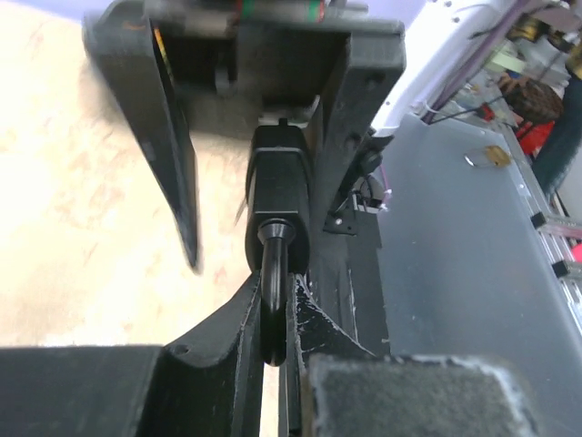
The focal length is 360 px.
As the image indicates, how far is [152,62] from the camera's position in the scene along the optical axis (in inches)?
4.65

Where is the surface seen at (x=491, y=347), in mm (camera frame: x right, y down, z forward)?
(294, 190, 529)

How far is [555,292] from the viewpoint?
2.122 ft

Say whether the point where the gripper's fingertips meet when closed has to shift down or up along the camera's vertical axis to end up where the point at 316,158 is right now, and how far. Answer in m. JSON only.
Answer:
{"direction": "up", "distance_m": 0.053}

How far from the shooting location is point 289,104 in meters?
0.167

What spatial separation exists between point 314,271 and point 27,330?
0.331m

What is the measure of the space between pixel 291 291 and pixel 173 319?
1.090 feet

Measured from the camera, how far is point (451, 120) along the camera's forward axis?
0.852 meters

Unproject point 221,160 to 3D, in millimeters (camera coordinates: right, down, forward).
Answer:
(-118, -95, 553)

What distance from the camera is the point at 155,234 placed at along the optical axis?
0.451 meters

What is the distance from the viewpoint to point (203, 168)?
532 mm

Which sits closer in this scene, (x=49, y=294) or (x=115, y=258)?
(x=49, y=294)

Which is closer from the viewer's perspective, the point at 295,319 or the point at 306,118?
the point at 295,319

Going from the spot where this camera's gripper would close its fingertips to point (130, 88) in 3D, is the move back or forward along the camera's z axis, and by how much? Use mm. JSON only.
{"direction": "back", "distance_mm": 23}

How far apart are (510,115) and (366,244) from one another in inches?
28.57

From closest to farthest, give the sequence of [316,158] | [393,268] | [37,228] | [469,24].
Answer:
1. [316,158]
2. [469,24]
3. [37,228]
4. [393,268]

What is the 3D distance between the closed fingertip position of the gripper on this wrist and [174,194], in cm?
6.2

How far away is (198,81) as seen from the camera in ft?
0.512

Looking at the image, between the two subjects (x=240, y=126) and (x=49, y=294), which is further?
(x=49, y=294)

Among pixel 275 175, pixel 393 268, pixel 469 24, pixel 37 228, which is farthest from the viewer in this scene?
pixel 393 268

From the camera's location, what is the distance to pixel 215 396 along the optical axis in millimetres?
62

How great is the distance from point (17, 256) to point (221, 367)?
1.413 ft

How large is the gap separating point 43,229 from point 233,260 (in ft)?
0.733

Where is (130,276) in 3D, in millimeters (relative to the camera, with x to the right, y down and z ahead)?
(-195, 64, 412)

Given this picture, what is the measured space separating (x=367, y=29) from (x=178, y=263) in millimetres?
380

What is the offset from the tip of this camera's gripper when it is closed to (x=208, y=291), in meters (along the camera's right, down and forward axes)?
(-0.100, 0.062, 0.287)

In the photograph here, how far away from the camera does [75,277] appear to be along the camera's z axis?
391 millimetres
